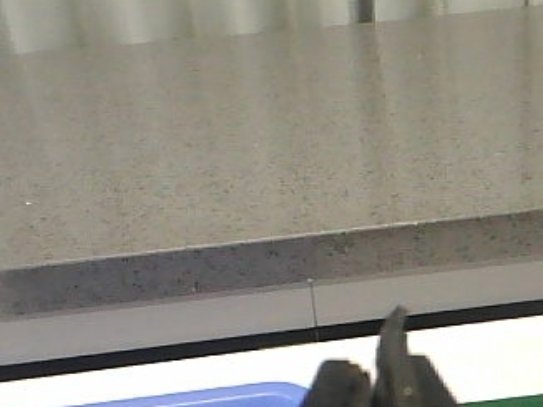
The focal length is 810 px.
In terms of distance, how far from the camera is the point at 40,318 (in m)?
0.625

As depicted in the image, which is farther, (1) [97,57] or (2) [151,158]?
(1) [97,57]

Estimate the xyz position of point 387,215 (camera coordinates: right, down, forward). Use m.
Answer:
(0.087, 0.009, 0.603)

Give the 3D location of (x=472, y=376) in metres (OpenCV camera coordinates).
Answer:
(0.144, 0.124, 0.570)

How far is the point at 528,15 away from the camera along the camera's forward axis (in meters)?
1.122

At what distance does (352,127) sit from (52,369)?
0.346 metres

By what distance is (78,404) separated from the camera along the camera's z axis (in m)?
0.550

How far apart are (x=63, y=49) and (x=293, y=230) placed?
742 millimetres

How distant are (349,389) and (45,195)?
644 millimetres

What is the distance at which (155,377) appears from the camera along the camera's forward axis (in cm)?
61.7

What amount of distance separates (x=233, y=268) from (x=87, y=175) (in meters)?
0.208

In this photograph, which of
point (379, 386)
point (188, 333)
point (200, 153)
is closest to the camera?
point (379, 386)

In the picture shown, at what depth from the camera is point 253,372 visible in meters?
0.607

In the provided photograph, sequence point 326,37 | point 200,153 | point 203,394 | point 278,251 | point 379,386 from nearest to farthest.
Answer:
point 379,386
point 203,394
point 278,251
point 200,153
point 326,37

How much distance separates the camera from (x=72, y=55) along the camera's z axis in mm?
1175

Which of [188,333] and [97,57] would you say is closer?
[188,333]

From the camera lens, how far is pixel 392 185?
25.67 inches

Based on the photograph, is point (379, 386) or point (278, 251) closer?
point (379, 386)

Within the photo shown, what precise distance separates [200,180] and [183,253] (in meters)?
0.125

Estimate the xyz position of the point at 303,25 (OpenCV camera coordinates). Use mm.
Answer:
(47, -260, 1203)

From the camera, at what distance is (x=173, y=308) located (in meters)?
0.624

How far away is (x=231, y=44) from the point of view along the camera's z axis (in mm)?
1153

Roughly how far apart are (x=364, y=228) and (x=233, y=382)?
0.484 ft
